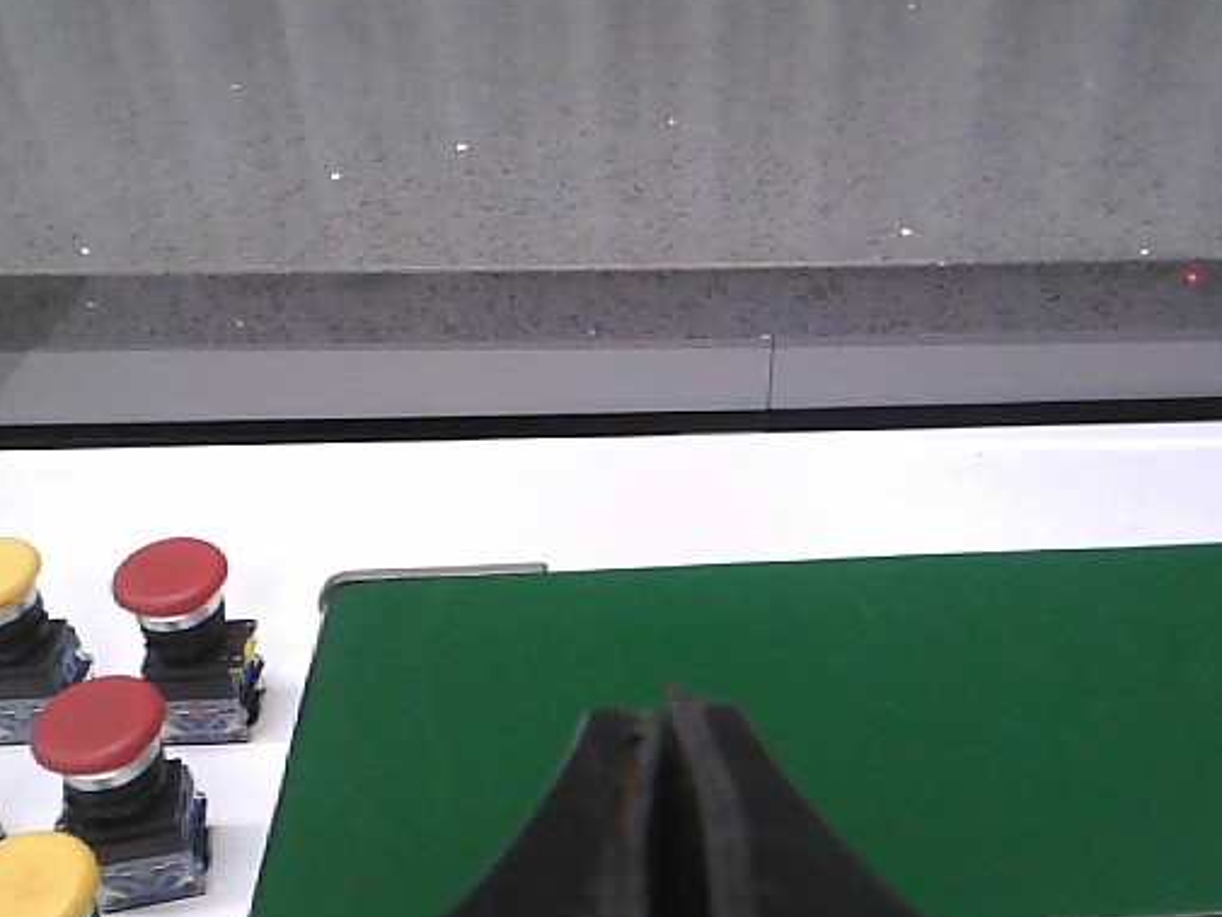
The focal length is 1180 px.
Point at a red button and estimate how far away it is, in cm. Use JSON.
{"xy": [98, 724], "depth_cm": 35.7}
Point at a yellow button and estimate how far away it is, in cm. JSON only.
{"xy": [27, 891], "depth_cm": 31.2}
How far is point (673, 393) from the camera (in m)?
0.605
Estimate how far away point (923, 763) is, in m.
0.352
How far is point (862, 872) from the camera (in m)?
0.084
